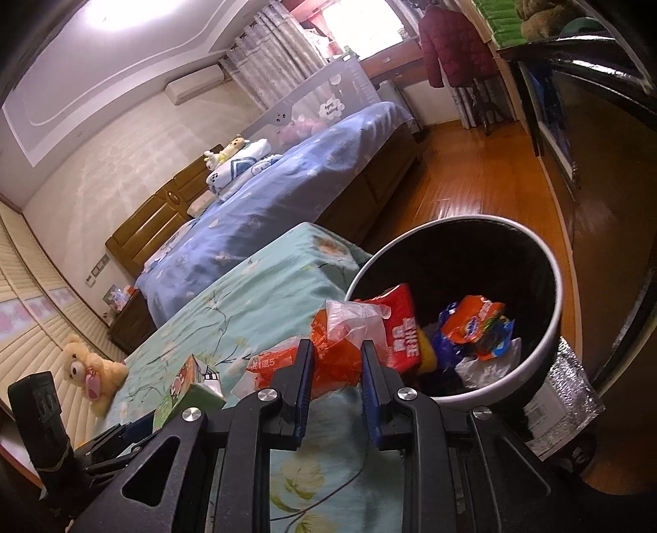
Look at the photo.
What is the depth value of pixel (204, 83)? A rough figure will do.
198 cm

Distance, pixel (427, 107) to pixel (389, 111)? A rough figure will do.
100 cm

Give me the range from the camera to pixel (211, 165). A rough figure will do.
160 cm

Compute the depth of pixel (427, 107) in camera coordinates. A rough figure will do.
182 cm

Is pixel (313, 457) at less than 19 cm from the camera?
Yes

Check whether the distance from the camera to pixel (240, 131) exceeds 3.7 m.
No

